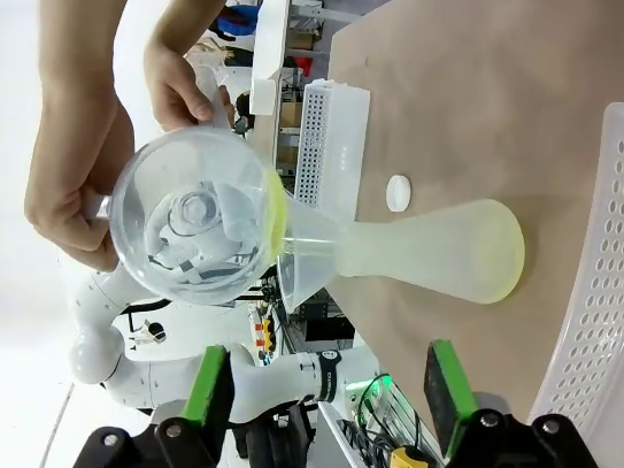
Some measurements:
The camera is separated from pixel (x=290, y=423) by 280.6 centimetres.
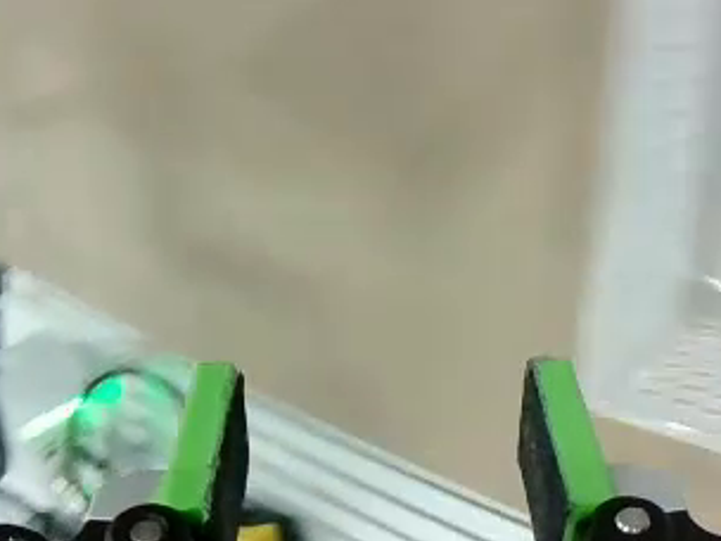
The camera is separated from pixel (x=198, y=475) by 11.7 centimetres.
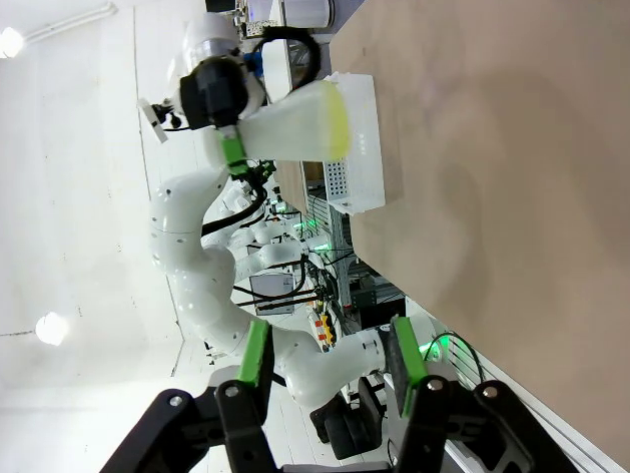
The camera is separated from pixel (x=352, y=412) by 273.7 centimetres.
